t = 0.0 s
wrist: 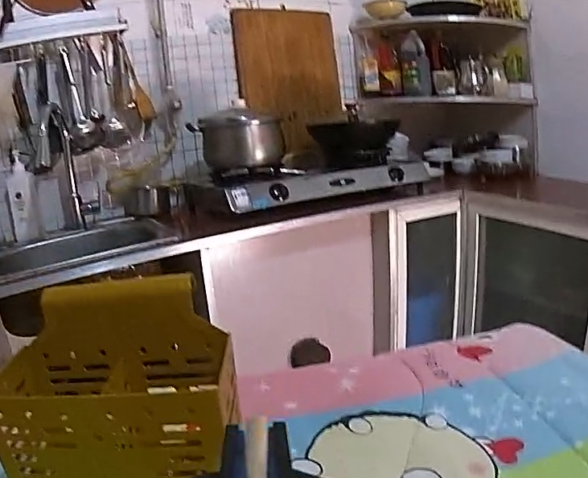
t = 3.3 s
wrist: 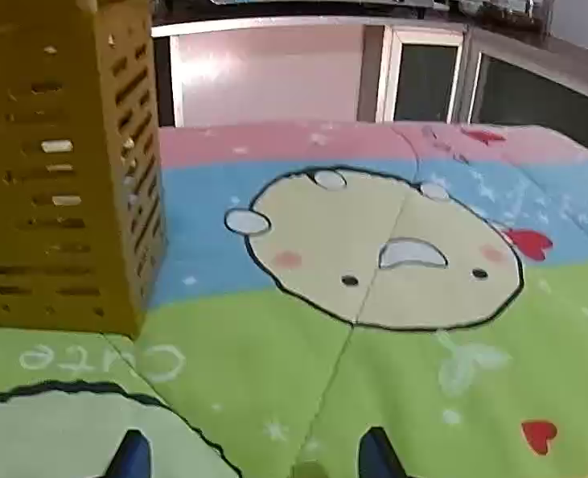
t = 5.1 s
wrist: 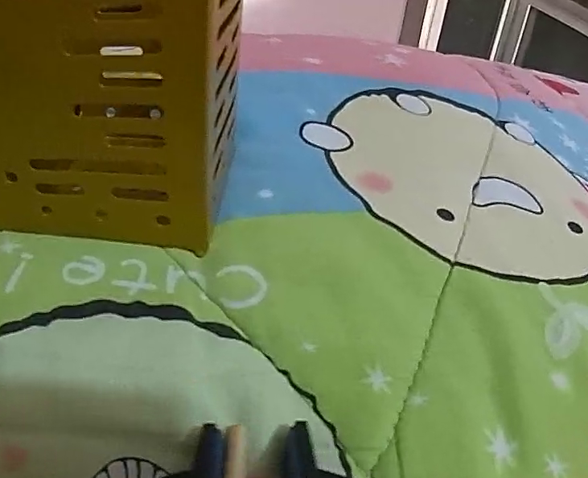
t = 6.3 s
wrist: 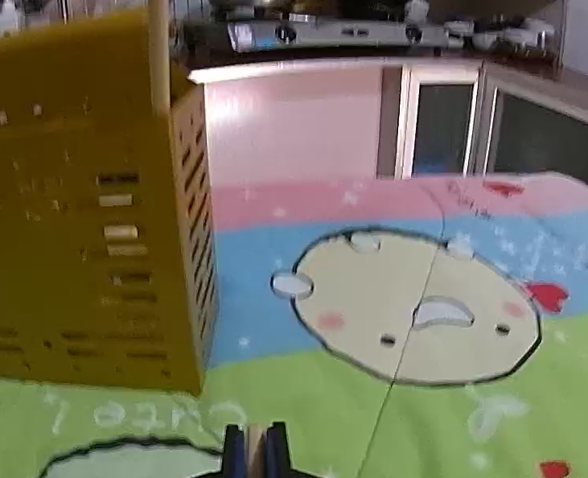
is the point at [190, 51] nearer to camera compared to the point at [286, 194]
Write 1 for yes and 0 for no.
0

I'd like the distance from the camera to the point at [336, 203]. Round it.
15 inches.

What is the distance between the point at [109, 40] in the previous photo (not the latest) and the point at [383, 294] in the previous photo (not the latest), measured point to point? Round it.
Around 5 inches, point to point.

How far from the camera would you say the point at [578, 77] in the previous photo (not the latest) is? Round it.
47 inches or so.

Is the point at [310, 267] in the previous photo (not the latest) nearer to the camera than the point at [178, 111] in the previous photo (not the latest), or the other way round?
The point at [178, 111] in the previous photo (not the latest) is closer to the camera.

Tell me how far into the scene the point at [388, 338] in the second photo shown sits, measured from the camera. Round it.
The depth is 8 inches.

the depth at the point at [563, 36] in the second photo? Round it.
Looks like 64 inches.

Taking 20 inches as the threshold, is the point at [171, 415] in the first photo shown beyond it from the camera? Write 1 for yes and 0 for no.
0

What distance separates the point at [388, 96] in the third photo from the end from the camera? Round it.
54 inches.

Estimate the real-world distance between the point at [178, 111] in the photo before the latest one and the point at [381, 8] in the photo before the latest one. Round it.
Around 49 inches, point to point.

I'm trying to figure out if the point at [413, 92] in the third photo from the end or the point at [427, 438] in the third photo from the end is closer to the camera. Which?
the point at [427, 438] in the third photo from the end

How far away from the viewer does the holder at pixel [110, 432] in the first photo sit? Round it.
10 inches.

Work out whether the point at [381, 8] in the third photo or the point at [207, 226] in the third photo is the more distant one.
It's the point at [381, 8] in the third photo.

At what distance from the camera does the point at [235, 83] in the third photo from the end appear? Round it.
It's roughly 46 inches from the lens.

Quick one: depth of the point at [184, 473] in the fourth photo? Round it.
The camera is 7 inches from the point at [184, 473] in the fourth photo.

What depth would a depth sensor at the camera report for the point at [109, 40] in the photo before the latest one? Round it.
Depth: 5 inches.

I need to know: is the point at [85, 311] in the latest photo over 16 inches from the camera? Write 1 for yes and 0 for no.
0

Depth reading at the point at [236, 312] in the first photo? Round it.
Somewhere near 51 inches.

